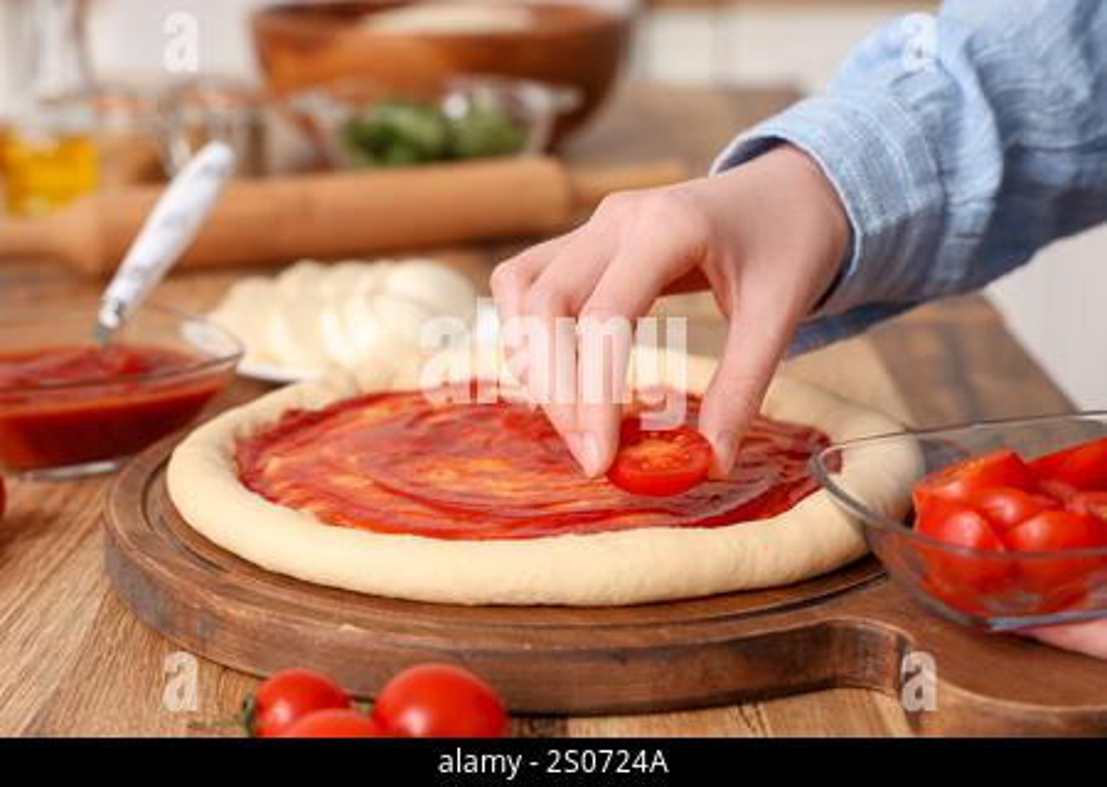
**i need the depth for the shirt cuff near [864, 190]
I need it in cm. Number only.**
105.1

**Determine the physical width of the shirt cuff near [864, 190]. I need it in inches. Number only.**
3.4

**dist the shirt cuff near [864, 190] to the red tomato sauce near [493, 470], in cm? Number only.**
17.5

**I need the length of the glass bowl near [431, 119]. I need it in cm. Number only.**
17.2

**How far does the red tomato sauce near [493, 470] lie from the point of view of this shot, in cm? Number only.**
105.3

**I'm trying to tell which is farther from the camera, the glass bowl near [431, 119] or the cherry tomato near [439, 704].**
glass bowl

